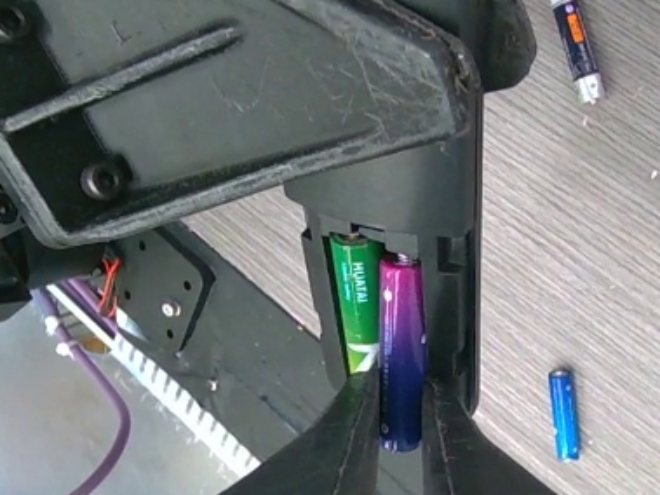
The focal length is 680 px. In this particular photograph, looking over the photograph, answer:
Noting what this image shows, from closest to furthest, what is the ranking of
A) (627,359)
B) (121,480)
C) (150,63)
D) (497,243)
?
(150,63) < (627,359) < (497,243) < (121,480)

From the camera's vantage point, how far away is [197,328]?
42.8 cm

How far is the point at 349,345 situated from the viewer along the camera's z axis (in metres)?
0.145

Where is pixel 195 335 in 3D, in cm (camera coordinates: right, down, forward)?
(-8.2, 5.5, 43.0)

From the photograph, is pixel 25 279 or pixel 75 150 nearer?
pixel 75 150

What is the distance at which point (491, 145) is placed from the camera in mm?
292

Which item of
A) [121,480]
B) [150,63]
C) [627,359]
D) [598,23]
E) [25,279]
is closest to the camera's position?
[150,63]

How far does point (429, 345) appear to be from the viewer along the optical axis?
0.137 m

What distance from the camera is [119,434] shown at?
0.394 metres

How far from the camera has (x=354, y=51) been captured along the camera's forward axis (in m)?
0.099

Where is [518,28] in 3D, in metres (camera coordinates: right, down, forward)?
(0.030, -0.034, 0.107)

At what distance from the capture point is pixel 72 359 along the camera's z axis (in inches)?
20.22

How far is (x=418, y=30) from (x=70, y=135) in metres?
0.071

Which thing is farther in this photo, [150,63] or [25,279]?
[25,279]

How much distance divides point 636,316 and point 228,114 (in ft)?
0.711

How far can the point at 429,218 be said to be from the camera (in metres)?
0.118

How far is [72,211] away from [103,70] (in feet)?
0.085

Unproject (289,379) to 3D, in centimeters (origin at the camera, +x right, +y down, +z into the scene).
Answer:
(-2.3, 7.6, 39.4)

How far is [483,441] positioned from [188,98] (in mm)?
74

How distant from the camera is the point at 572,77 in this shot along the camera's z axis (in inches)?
10.47

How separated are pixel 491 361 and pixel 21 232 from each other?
0.847 ft

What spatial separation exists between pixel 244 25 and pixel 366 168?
2.9 centimetres
